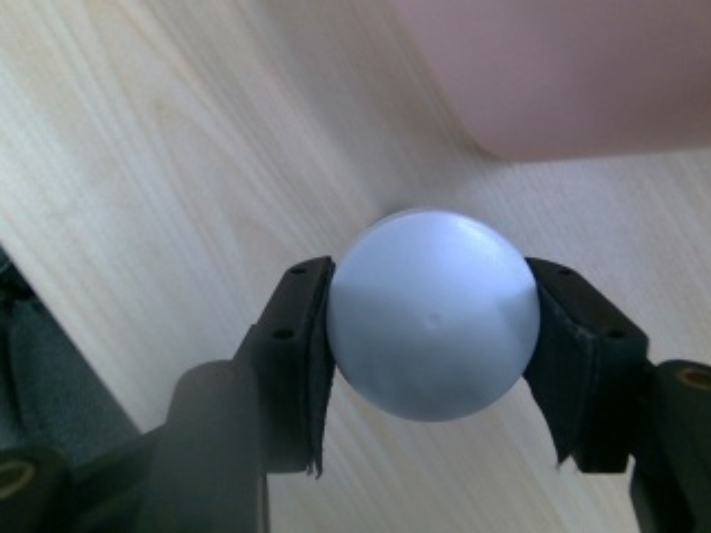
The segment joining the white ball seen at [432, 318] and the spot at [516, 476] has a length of 0.116m.
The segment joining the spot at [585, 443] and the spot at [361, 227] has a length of 0.099m.
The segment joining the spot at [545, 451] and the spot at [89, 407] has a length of 0.223m.
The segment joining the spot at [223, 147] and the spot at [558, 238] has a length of 0.112m.
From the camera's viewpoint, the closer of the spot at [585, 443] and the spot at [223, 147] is the spot at [585, 443].
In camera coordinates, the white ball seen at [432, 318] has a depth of 0.082m.
